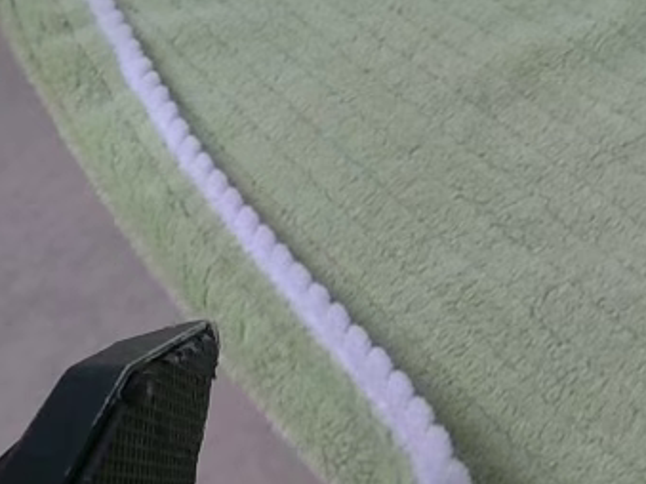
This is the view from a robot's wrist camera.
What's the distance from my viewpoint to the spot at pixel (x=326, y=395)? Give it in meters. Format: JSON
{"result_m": 0.181}
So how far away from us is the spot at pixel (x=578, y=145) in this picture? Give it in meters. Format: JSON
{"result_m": 0.213}
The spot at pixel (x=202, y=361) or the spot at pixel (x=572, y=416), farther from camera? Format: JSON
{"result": "spot at pixel (x=572, y=416)"}
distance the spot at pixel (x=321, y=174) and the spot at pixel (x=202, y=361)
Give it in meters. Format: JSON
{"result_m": 0.129}
